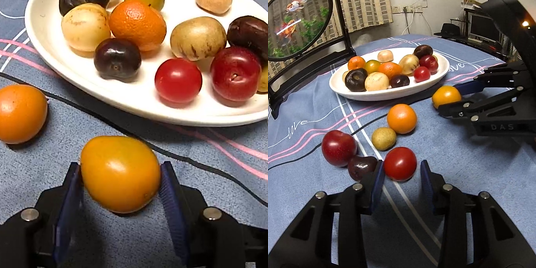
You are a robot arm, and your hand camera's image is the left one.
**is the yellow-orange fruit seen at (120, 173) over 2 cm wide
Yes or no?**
yes

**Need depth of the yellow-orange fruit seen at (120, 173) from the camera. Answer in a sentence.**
Relative to the camera, the yellow-orange fruit seen at (120, 173) sits at a depth of 0.103 m.

